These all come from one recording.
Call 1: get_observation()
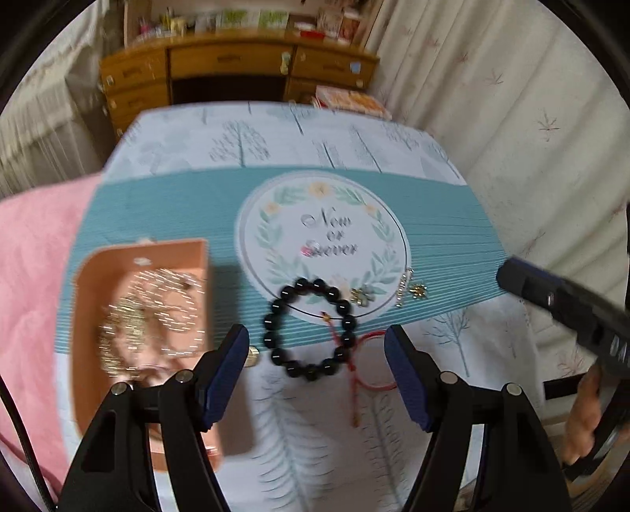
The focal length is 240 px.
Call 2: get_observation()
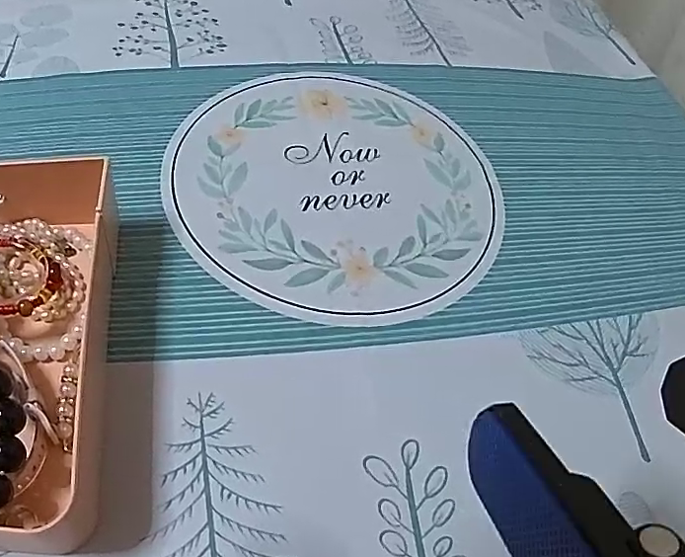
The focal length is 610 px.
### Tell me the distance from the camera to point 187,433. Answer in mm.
246

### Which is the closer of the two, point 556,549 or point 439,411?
point 556,549

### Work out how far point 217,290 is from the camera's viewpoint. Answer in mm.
292

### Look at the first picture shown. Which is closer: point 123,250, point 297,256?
point 123,250

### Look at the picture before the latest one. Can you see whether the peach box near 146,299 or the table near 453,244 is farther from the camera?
table

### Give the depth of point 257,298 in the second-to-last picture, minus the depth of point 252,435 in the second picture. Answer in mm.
-38

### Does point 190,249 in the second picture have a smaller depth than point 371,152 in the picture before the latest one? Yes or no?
yes

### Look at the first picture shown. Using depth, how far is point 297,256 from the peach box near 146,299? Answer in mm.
156

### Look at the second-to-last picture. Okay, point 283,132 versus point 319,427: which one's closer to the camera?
point 319,427

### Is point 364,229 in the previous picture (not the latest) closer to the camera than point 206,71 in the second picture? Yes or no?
yes

